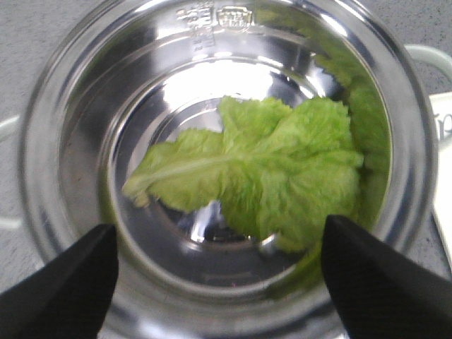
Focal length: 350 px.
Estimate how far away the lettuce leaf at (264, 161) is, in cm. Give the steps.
True size ≈ 13.8 cm
Edge pixels: (179, 136), (359, 190)
Size in the image = √((359 - 179)² + (190 - 136)²) = 188 px
Depth = focal length × true size / size in the image = 350 × 13.8 / 188 = 25.7 cm
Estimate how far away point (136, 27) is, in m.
0.25
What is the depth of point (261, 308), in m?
0.19
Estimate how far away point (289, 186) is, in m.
0.24
